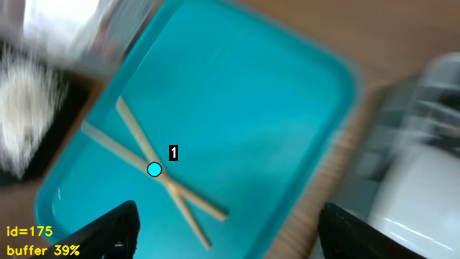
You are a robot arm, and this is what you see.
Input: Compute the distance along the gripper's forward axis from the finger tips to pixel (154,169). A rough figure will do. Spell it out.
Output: Nineteen centimetres.
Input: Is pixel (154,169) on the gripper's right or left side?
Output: Left.
